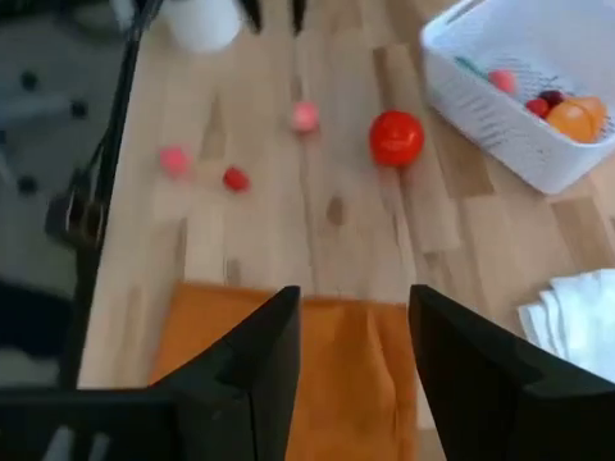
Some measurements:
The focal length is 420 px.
The camera sees the spot at (x=434, y=404) at a depth of 9 centimetres.
By my estimate, the spot at (x=8, y=250) is 157 centimetres from the camera.
The range from the camera to the spot at (x=472, y=54) is 45 centimetres.
Looking through the camera, the spot at (x=514, y=256) is about 36 centimetres away.
The distance between the lens and the spot at (x=436, y=219) is 39 centimetres.
The vector from the spot at (x=400, y=301) to the spot at (x=332, y=51) has a length of 33 centimetres.
